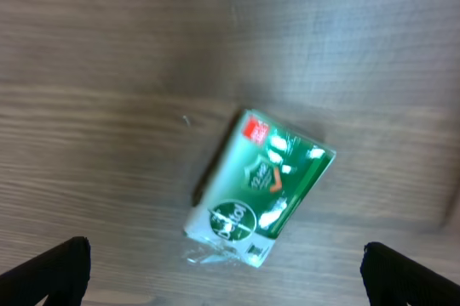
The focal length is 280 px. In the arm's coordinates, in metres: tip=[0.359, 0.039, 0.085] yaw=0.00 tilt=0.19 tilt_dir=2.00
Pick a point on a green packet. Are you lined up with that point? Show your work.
Green packet: at (272, 165)
Going straight down, the gripper lands at: (235, 182)
Gap right in the image ~ 0.019 m
Gap up in the image ~ 0.011 m
Image right, in the arm's axes = (cos(yaw), sin(yaw)) = (cos(0.00), sin(0.00)) = (1.000, 0.000)
Image up, in the arm's axes = (-sin(yaw), cos(yaw)) = (0.000, 1.000)
Move = gap right * image right + gap up * image up = 0.019 * (1.000, 0.000) + 0.011 * (0.000, 1.000) = (0.019, 0.011) m
Target = tip + move = (0.359, 0.039) + (0.019, 0.011) = (0.378, 0.050) m
Length of the move = sqrt(0.019**2 + 0.011**2) = 0.022 m
Lined up (within 0.02 m)? 0.022 >= 0.02, so no
